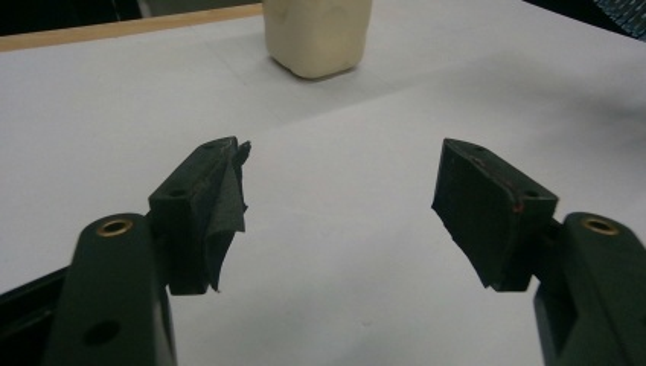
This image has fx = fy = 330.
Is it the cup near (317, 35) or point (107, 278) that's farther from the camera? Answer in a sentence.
The cup near (317, 35) is deeper.
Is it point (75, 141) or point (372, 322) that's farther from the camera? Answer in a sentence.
Point (75, 141) is deeper.
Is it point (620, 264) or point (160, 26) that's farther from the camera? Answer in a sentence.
Point (160, 26) is deeper.
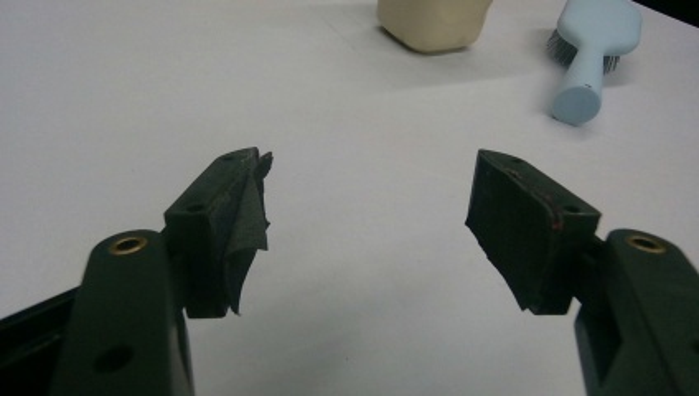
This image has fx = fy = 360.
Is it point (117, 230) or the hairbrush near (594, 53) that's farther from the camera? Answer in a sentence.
The hairbrush near (594, 53) is deeper.
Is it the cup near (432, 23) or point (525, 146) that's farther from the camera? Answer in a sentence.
The cup near (432, 23) is deeper.
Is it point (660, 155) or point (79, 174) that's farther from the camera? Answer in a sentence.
Point (660, 155) is deeper.
